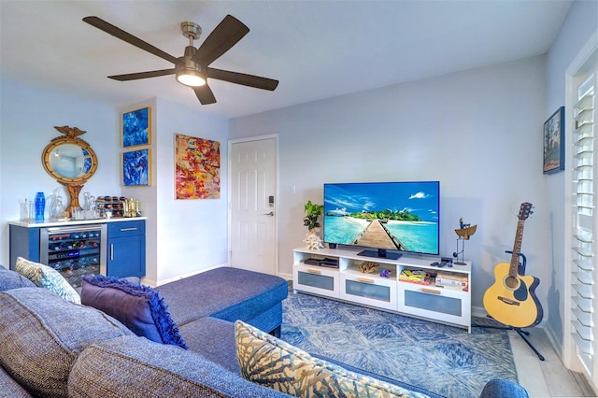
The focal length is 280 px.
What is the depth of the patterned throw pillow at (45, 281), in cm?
129.2
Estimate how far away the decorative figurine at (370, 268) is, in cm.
296.1
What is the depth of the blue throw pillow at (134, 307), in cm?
99.6
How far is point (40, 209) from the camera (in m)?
3.098
